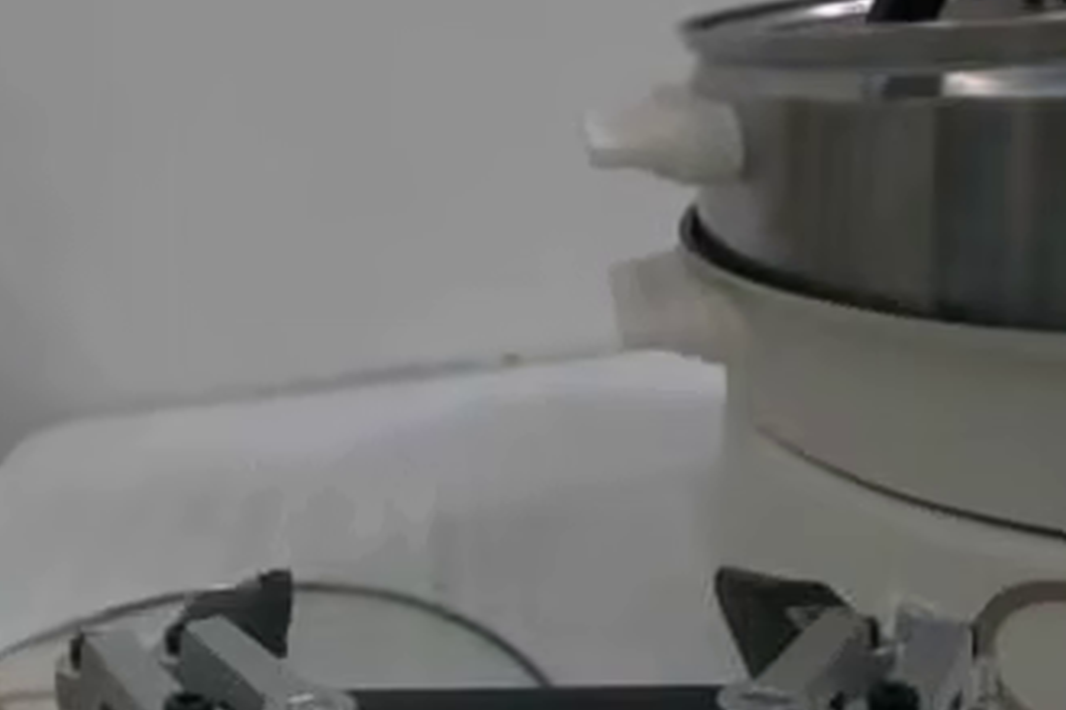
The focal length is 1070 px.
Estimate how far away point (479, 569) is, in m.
0.46
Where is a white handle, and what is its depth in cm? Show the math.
Position in the image: (676, 137)
Endpoints: (586, 133), (741, 133)
Size in the image = 741 - 586 = 155 px
Actual size ~ 4.8 cm
Depth = focal length * actual size / size in the image = 1070 * 4.8 / 155 = 33.1 cm
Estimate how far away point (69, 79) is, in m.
0.65
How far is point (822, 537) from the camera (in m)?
0.33
